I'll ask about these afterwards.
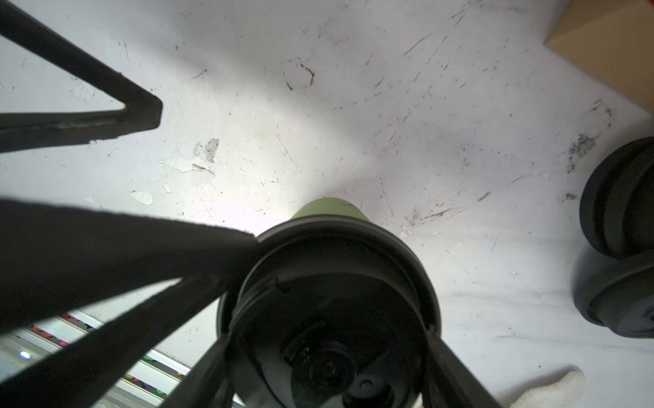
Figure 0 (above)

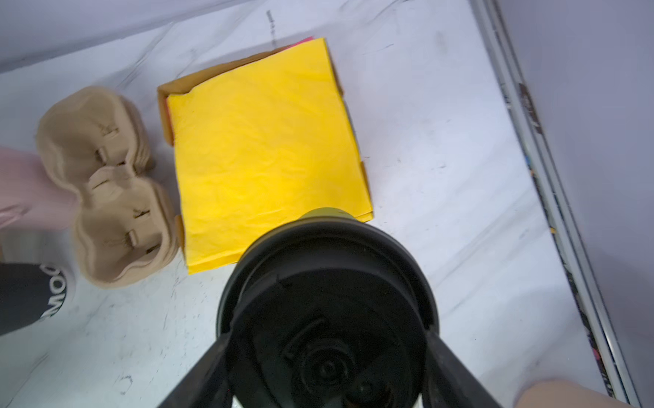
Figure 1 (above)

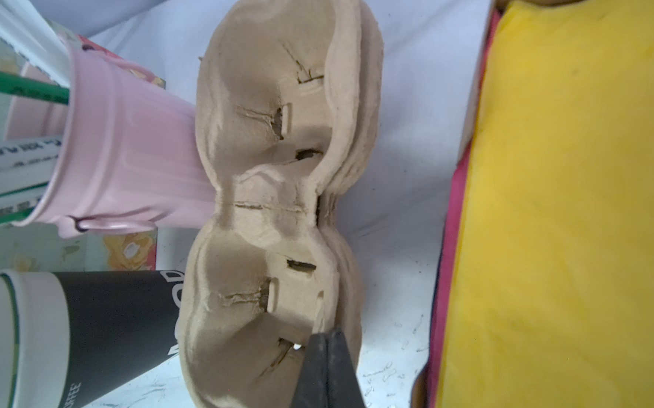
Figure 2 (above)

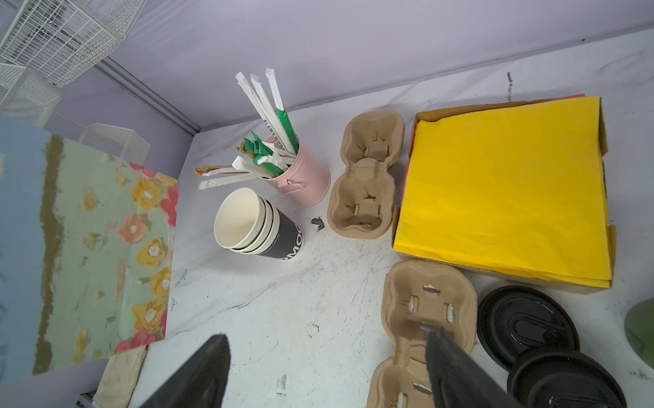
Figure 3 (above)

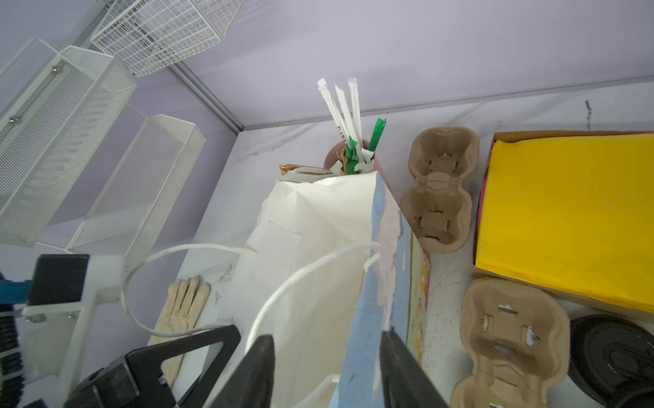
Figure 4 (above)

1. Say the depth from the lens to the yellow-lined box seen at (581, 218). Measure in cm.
Roughly 31.1 cm
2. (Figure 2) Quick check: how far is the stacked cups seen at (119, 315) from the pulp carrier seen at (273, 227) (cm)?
Roughly 12.8 cm
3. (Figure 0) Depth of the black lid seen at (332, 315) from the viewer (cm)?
Roughly 7.8 cm
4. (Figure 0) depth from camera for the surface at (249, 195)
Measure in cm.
Roughly 20.1 cm
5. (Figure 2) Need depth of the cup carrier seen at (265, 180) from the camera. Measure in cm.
Roughly 11.4 cm
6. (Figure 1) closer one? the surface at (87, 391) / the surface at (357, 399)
The surface at (357, 399)
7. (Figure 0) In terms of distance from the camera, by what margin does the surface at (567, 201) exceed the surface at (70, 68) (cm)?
Roughly 9.7 cm
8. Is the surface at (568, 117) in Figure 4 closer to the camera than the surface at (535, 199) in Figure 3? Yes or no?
No
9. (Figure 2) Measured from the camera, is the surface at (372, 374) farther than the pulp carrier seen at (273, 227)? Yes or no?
Yes
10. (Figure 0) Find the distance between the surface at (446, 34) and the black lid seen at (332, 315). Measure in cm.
Roughly 19.0 cm
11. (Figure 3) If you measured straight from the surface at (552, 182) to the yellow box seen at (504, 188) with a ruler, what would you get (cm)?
Roughly 4.5 cm
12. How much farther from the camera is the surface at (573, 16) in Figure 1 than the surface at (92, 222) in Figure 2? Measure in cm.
16.6 cm
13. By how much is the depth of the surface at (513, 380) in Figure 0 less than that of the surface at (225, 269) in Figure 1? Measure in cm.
8.8 cm
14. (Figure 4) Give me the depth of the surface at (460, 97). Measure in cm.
Roughly 52.8 cm
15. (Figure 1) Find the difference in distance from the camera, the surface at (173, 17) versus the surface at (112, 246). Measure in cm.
Roughly 8.9 cm
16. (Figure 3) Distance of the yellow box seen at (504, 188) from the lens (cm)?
Roughly 30.5 cm
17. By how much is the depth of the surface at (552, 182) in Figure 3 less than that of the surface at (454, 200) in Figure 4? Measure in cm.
11.0 cm
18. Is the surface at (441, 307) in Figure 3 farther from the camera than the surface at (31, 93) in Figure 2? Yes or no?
Yes
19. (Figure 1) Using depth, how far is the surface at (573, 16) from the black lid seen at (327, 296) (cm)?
Roughly 42.6 cm
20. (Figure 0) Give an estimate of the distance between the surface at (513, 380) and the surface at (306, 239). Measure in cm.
Roughly 26.6 cm
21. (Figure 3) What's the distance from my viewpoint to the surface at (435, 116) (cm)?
Roughly 38.5 cm
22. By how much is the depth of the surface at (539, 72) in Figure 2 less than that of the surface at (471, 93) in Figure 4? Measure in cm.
42.7 cm
